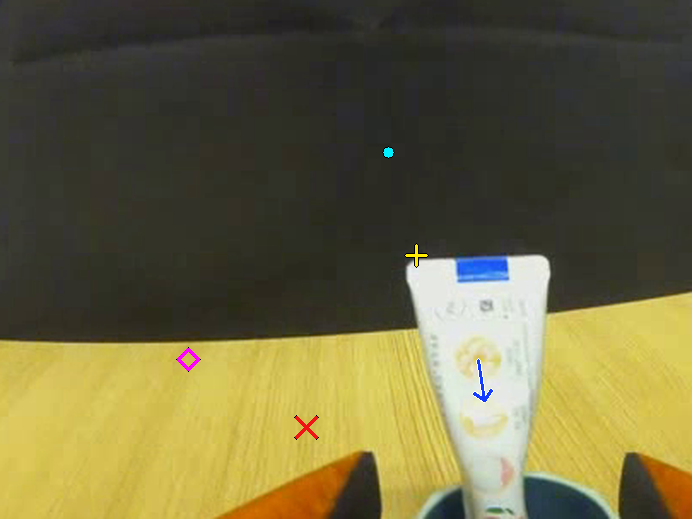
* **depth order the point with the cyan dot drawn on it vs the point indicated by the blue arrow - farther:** the point with the cyan dot drawn on it
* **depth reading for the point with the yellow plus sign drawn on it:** 53.5 centimetres
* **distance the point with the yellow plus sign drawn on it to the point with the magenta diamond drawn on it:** 28.0 centimetres
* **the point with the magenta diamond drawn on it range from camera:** 57.8 centimetres
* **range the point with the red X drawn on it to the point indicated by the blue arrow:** 31.1 centimetres
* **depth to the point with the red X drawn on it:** 46.5 centimetres
